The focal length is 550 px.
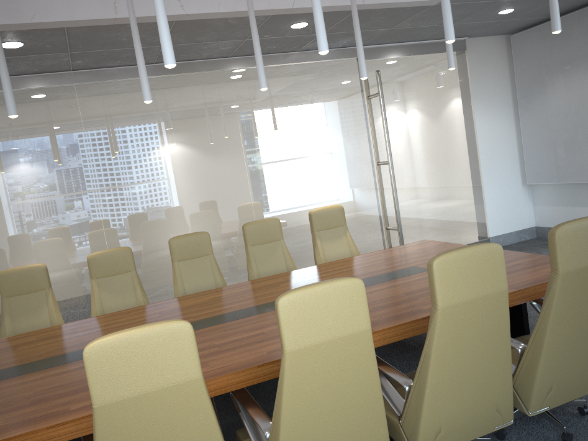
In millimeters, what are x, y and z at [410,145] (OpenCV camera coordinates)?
(1837, -1177, 8651)

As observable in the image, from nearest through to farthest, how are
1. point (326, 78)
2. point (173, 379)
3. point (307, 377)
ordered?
point (173, 379) < point (307, 377) < point (326, 78)

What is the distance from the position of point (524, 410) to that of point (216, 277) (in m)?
3.37

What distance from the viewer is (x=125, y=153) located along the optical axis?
7.15m

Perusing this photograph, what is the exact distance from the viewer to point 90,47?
5.91 m

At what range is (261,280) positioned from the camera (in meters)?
5.31

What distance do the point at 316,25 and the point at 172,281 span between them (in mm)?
4734

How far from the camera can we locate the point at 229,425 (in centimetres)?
434

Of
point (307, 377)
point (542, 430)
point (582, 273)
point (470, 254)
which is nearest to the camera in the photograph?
point (307, 377)

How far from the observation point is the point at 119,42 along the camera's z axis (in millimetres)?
5894

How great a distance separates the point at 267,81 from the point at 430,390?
580 centimetres

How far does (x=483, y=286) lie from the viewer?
2770 millimetres

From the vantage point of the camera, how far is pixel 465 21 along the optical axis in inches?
300

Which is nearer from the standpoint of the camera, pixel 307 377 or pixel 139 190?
pixel 307 377

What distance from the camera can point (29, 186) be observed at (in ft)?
22.2

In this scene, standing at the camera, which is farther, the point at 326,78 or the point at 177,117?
the point at 326,78

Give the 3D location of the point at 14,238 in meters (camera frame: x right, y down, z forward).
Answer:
(-3.40, 0.22, 6.75)

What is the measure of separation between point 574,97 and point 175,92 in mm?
5771

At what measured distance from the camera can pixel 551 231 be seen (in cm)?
297

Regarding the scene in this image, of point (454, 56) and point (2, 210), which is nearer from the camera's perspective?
point (2, 210)

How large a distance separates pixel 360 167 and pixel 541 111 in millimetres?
3107

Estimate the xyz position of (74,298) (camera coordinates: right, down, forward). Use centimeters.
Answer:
(-279, 99, 701)

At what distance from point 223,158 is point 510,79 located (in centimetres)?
516
